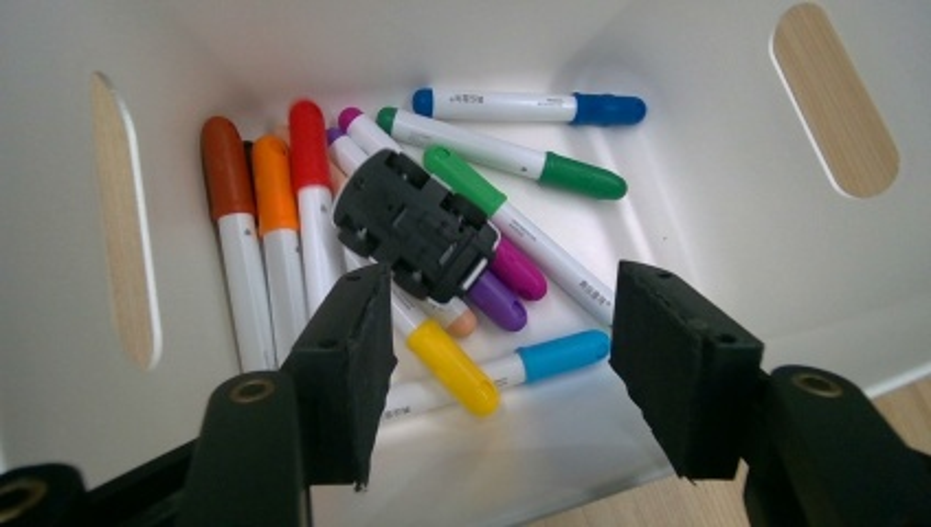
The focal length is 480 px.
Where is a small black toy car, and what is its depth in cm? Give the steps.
Pixel: (413, 225)
Endpoints: (350, 181), (477, 275)
Apparent span = sqrt((477 - 350)^2 + (275 - 181)^2) = 158 px
Physical span: about 6.7 cm
Depth = focal length * physical span / apparent span = 480 * 6.7 / 158 = 20.4 cm
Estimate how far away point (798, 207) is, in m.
0.207
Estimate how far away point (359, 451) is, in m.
0.076
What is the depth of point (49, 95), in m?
0.104
